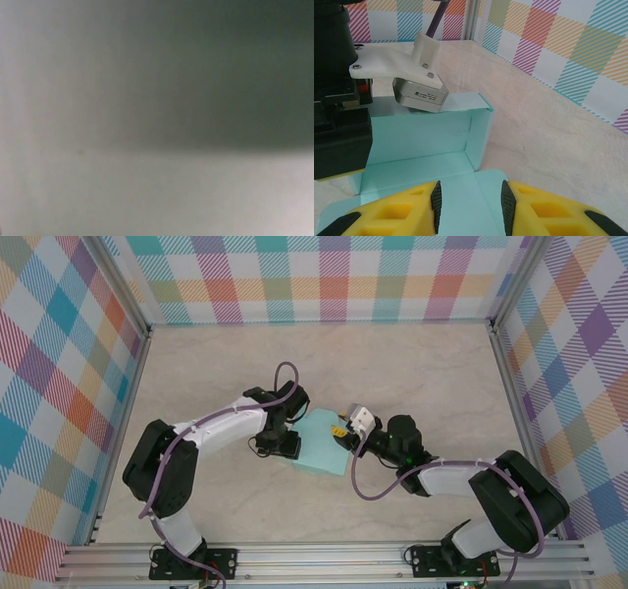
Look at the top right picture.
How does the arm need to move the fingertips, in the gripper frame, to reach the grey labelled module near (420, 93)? Using the gripper's own axes, the move from the fingertips to the grey labelled module near (420, 93) is 4.4 cm to the left, 1.8 cm up and 9.3 cm forward.
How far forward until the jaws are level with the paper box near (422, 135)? Measured along the approach axis, the fingertips are short of the paper box near (422, 135) by 14.1 cm.
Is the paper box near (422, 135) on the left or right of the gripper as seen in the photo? With respect to the fingers, the paper box near (422, 135) is located on the left.
